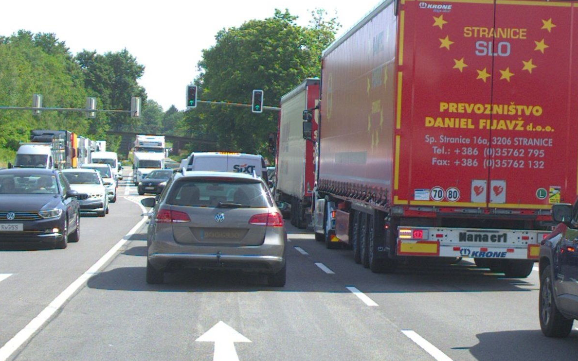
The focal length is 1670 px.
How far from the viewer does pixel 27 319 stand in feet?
52.4

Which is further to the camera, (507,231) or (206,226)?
(507,231)

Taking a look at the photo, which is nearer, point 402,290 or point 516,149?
point 402,290

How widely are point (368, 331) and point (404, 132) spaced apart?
23.2ft

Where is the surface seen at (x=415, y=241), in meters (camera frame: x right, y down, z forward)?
(1.69, 0.81, 22.31)

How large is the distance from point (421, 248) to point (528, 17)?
11.0 ft

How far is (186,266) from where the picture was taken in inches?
833

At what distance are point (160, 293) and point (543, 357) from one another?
6.99 meters

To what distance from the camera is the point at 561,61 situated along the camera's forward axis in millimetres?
22112

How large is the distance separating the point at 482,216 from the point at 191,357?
1329 cm

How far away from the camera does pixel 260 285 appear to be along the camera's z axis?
20.8 metres

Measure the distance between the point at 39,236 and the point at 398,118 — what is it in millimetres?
9375

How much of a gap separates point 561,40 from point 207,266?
560 cm

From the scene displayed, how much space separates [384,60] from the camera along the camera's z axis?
2580 cm

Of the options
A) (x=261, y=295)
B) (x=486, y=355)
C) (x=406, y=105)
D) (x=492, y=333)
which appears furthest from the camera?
(x=406, y=105)

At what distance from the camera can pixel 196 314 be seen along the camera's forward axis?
16.8 metres

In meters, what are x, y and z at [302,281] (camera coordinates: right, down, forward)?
(0.17, 1.31, 21.90)

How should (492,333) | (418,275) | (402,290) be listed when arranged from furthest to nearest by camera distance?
(418,275), (402,290), (492,333)

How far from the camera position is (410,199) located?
22.1 metres

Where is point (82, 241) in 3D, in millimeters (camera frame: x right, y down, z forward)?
(-3811, 1119, 30713)

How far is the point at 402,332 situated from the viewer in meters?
15.4

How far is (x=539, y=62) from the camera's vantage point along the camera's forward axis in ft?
72.4

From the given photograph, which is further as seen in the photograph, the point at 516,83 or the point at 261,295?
the point at 516,83
